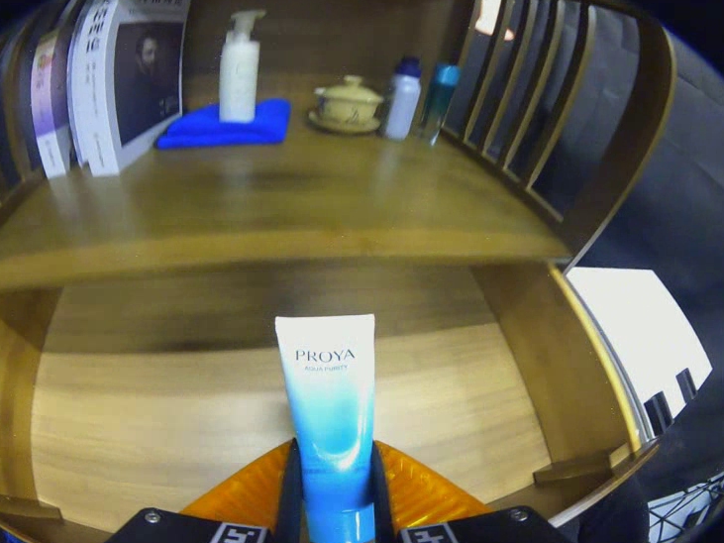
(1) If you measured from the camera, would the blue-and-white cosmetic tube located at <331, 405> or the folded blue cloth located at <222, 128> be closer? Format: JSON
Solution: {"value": "blue-and-white cosmetic tube"}
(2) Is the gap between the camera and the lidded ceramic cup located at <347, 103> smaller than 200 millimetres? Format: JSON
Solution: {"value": false}
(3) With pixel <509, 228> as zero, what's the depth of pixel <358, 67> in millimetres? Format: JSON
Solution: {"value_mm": 116}
